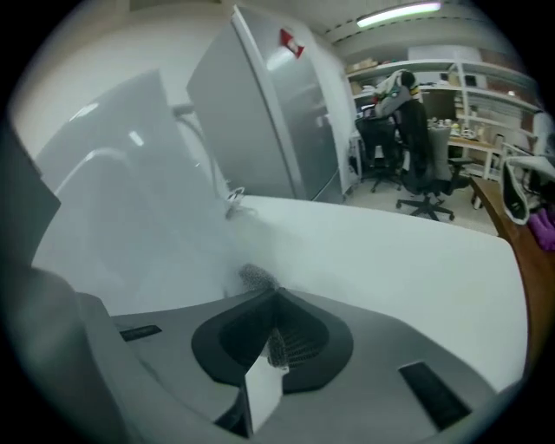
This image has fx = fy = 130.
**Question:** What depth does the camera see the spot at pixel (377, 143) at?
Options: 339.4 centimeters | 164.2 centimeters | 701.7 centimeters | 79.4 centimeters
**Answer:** 164.2 centimeters

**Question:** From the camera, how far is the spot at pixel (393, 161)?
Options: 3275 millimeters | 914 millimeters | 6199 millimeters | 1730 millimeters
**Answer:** 1730 millimeters

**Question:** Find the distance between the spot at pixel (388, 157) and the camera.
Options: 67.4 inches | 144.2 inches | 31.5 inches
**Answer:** 67.4 inches

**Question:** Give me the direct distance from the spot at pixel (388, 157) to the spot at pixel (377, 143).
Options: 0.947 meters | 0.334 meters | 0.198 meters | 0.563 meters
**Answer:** 0.334 meters

